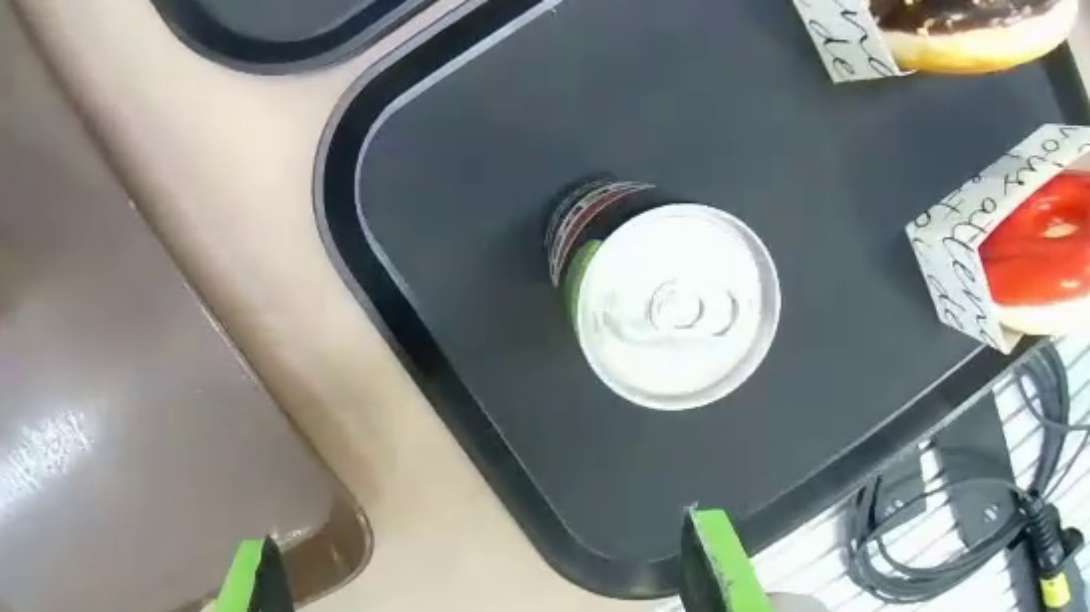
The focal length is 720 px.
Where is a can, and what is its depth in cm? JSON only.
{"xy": [666, 284], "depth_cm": 17.1}
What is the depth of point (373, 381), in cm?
30.4
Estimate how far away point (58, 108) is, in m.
0.269
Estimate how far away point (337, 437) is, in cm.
31.2
